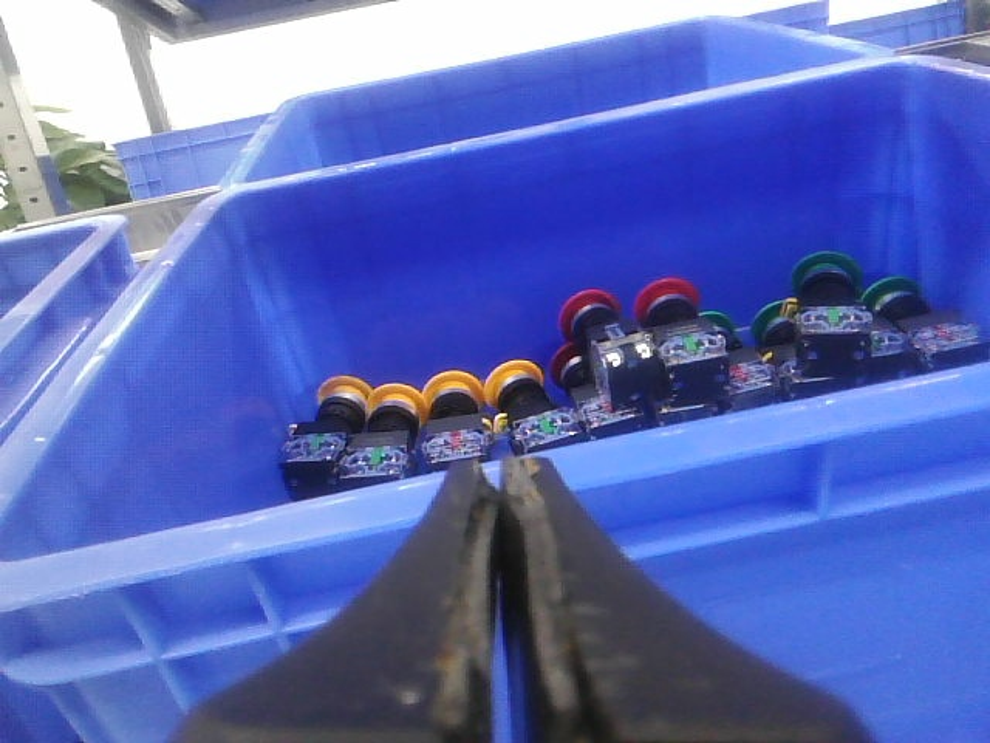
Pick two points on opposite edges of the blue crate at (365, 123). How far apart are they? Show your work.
Actual size ≈ 43.4 cm
Edges: (249, 144), (814, 34)
Size in the image = √((814 - 249)² + (144 - 34)²) = 576 px
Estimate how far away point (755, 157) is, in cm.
46.1
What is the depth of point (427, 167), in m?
0.444
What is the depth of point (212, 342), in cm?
36.9
